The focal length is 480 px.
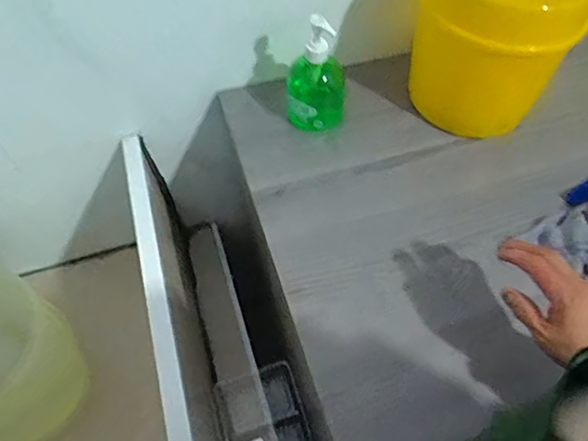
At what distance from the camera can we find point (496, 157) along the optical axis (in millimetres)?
704

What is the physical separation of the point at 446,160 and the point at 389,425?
1.270ft

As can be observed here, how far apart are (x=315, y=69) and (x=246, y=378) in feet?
1.845

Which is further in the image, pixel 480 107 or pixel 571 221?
pixel 480 107

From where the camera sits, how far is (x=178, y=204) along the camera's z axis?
1.009 metres

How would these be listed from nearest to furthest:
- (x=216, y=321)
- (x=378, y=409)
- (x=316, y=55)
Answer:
(x=378, y=409)
(x=316, y=55)
(x=216, y=321)

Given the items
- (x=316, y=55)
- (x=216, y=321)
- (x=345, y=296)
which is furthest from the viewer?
(x=216, y=321)

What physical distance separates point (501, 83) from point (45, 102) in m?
0.646

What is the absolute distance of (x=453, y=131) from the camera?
2.458 ft

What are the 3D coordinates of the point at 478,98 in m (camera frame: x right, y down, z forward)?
(0.266, -0.175, 0.665)

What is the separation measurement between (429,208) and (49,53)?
54.5 centimetres

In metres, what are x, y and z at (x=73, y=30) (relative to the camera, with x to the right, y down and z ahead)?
(-0.277, -0.242, 0.636)

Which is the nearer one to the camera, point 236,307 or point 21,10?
point 21,10

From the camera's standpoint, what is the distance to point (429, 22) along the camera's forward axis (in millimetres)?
600

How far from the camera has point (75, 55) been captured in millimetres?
668

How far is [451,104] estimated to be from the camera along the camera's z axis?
2.300 ft

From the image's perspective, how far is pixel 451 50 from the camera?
24.00 inches

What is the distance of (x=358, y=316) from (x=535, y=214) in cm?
29.7

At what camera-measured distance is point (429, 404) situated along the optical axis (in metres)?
0.514

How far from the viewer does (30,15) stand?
608 millimetres

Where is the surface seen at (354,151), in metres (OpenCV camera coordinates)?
(0.092, -0.103, 0.708)

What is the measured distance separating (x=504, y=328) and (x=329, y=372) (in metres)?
0.211

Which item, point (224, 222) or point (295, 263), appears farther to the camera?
point (224, 222)
